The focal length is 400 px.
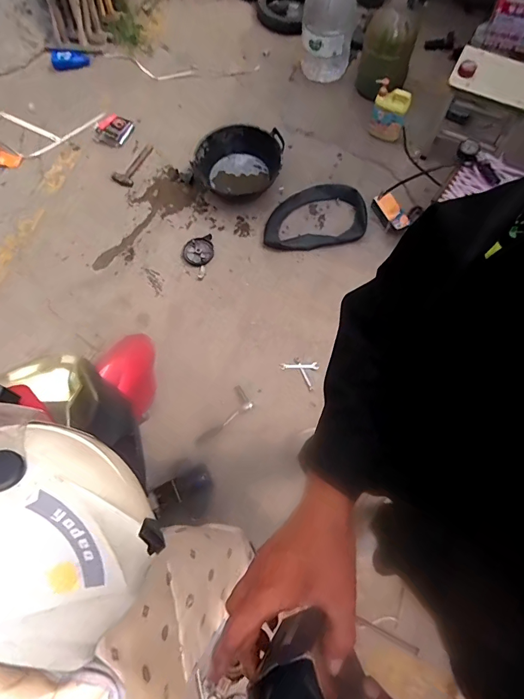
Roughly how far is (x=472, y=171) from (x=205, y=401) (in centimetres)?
121.8

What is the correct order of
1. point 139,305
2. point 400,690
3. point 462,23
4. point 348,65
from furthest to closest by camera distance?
point 462,23 → point 348,65 → point 139,305 → point 400,690

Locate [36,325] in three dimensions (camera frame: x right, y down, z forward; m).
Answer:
(-0.879, -0.092, 1.543)

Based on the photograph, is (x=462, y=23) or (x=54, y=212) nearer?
(x=54, y=212)

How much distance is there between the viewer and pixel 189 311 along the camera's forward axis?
1511 millimetres

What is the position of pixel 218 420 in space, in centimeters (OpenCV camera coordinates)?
(-15.2, 24.4, 136.8)

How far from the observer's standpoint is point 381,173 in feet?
5.548

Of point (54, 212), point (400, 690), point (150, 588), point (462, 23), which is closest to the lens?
point (150, 588)

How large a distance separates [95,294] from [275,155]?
3.086ft

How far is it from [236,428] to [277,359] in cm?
28.9

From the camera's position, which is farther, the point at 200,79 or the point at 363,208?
the point at 200,79

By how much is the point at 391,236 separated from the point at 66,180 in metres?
1.423

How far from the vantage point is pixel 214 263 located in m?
1.589

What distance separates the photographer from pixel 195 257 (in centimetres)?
159.4

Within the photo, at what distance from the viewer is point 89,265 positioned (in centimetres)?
161.3

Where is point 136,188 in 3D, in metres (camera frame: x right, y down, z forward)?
(-0.547, -0.702, 1.732)

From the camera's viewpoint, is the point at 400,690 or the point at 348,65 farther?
the point at 348,65

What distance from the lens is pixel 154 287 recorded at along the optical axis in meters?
1.566

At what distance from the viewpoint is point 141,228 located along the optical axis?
1.658 metres

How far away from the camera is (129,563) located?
0.414 metres

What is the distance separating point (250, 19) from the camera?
1981mm

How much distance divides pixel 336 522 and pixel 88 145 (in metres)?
2.019

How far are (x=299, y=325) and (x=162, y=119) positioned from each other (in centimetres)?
123.7
